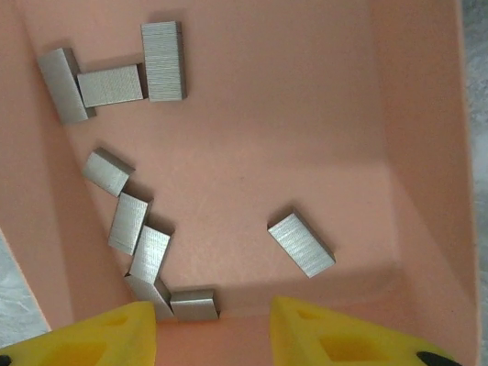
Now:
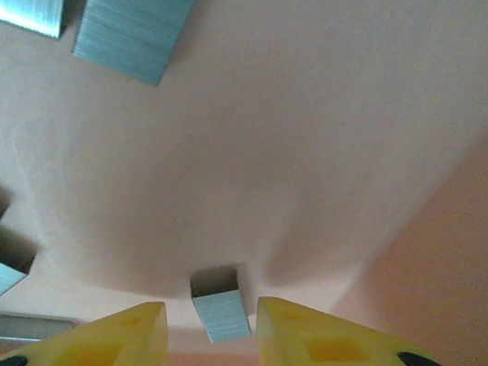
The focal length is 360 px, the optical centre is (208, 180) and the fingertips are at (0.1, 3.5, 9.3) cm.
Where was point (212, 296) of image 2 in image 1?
[280, 221]
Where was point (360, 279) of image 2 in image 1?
[393, 173]
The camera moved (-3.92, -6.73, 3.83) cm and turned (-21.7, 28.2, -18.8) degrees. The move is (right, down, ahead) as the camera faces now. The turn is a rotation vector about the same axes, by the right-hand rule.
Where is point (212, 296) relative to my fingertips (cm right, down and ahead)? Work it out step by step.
Match in image 1: (280, 221)
Lens distortion: small
With the camera's turn undone = (280, 221) rotated by (21.7, -28.2, 18.8) degrees = (105, 72)
Shift in y = 72 - 296 = -224 px
Pixels from centre = 72 - 180 = -108 px
Depth = (focal length * move down - pixels from centre * move ahead) / shift = (360 * (-6.73) - (-108) * 3.83) / (-224) = (-2422.8 - (-413.64)) / (-224) = -2009.16 / (-224) = 9.0 cm
Right of the camera = (x - centre x) * depth / focal length = (212 - 208) * 9.0 / 360 = 0.1 cm
Down from the camera = (y - centre y) * depth / focal length = (296 - 180) * 9.0 / 360 = 2.9 cm
Offset = (right, down, depth) - fingertips = (0.1, 2.9, 9.0) - (0.1, 3.5, 9.3) = (0.0, -0.6, -0.3) cm
Between the fingers? yes
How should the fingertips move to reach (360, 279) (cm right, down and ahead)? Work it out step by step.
Match in image 1: (393, 173)
Lens distortion: small
With the camera's turn undone = (393, 173) rotated by (21.7, -28.2, 18.8) degrees = (222, 68)
Shift in y = 68 - 279 = -211 px
Pixels from centre = 68 - 180 = -112 px
Depth = (focal length * move down - pixels from centre * move ahead) / shift = (360 * (-6.73) - (-112) * 3.83) / (-211) = (-2422.8 - (-428.96)) / (-211) = -1993.84 / (-211) = 9.4 cm
Right of the camera = (x - centre x) * depth / focal length = (360 - 208) * 9.4 / 360 = 4.0 cm
Down from the camera = (y - centre y) * depth / focal length = (279 - 180) * 9.4 / 360 = 2.6 cm
Offset = (right, down, depth) - fingertips = (4.0, 2.6, 9.4) - (0.1, 3.5, 9.3) = (3.9, -0.9, 0.1) cm
Between the fingers? maybe
